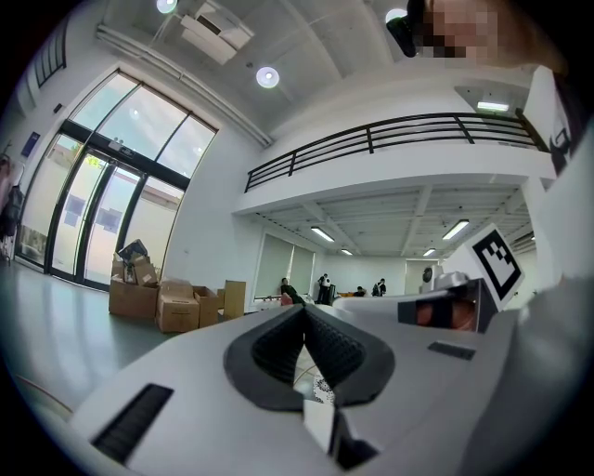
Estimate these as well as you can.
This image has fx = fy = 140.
Operator: Is the gap between the camera and the point at 416,262 smaller than 10 feet? Write 1 for yes and 0 for no.
Robot: 0
Operator: Is the gap between the camera and the point at 188,152 smaller than 20 feet? Write 1 for yes and 0 for no.
Robot: 1
Operator: Is the gap between the camera and the point at 247,196 smaller than 20 feet? Write 1 for yes and 0 for no.
Robot: 1
Operator: Is the gap between the camera and the point at 285,181 smaller than 5 feet? Write 1 for yes and 0 for no.
Robot: 0
Operator: Is the gap between the camera and the point at 419,169 smaller than 2 feet? Write 1 for yes and 0 for no.
Robot: 0
Operator: Is the gap between the camera and the point at 221,160 smaller than 4 feet? Write 1 for yes and 0 for no.
Robot: 0
Operator: What's the depth to the point at 180,262?
Robot: 7.7 feet
Operator: Q: distance between the point at 221,160 and the point at 247,196?
Robot: 4.1 feet
